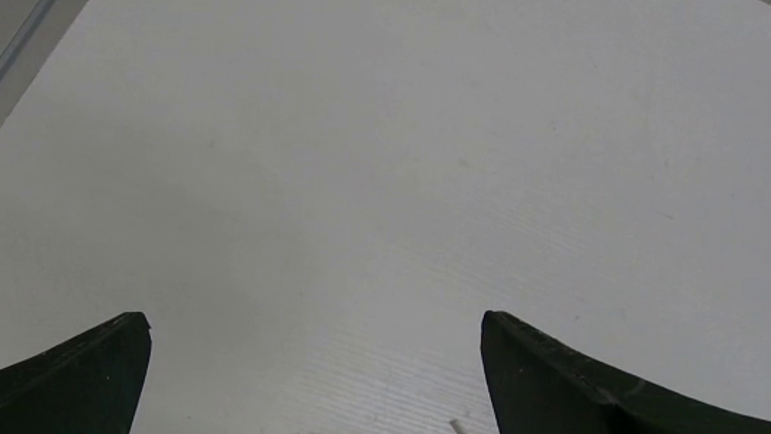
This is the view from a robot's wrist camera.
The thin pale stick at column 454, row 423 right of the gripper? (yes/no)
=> Yes.
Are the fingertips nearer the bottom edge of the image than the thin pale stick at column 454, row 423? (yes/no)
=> No.
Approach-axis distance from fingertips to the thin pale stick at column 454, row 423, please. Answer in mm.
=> 36
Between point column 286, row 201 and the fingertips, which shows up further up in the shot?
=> Point column 286, row 201.
